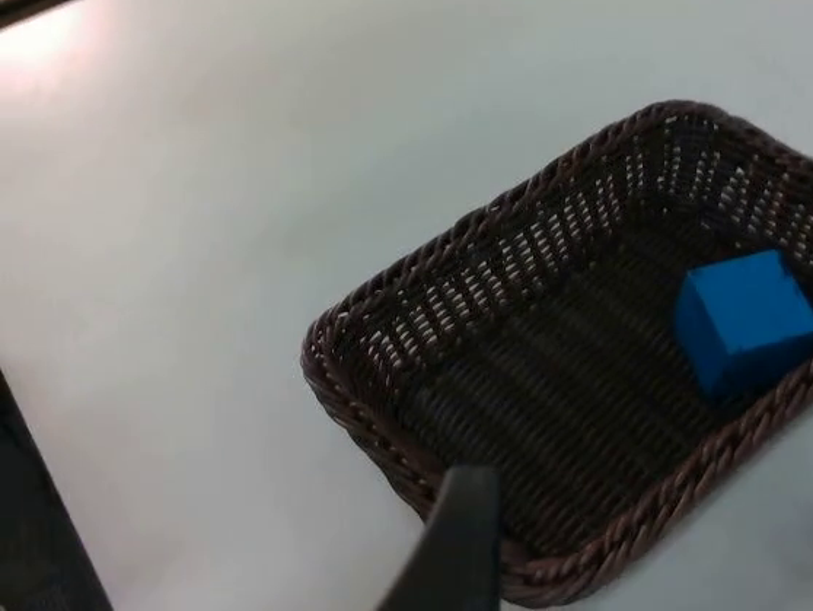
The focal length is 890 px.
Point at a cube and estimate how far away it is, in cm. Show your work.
Pixel: (746, 318)
Opposite edges: (685, 352), (804, 294)
Apparent size = √((804 - 685)² + (352 - 294)²) = 132 px
True size ≈ 6.7 cm
Depth = focal length · true size / apparent size = 890 · 6.7 / 132 = 45.2 cm
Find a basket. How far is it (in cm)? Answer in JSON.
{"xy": [328, 350], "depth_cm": 43.7}
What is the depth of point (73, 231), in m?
0.59
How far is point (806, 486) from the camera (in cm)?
45.2
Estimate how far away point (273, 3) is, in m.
0.74
